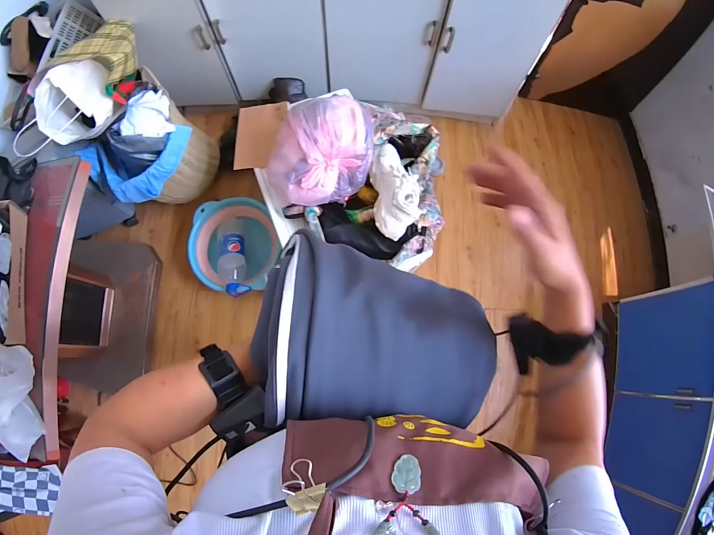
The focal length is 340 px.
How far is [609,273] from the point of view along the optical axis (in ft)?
4.263

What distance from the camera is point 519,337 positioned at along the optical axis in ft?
1.154

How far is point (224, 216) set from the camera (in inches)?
48.35

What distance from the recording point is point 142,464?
0.669 feet

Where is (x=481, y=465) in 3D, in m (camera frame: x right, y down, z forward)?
(0.104, 0.154, 0.225)

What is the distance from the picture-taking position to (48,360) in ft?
1.698

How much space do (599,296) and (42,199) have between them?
6.818ft

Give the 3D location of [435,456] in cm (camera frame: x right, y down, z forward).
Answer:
(6.5, 14.6, 23.3)

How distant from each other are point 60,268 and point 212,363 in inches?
23.83

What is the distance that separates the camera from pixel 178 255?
48.94 inches

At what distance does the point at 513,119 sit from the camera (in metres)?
1.436

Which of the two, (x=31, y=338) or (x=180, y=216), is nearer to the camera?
(x=31, y=338)

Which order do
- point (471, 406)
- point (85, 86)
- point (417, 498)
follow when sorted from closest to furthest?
point (417, 498)
point (471, 406)
point (85, 86)

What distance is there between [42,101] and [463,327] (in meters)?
1.141

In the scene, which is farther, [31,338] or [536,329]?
[31,338]

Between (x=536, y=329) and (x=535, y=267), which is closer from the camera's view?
(x=535, y=267)

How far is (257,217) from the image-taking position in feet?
4.318

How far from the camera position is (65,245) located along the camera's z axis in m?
0.586

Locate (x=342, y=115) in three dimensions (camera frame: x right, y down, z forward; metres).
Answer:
(-0.029, -0.387, 0.812)

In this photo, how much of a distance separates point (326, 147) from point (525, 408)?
730mm

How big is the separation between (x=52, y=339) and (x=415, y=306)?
77.8cm

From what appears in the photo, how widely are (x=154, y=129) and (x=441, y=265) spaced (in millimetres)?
1110

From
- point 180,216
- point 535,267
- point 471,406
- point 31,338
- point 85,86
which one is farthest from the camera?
point 180,216
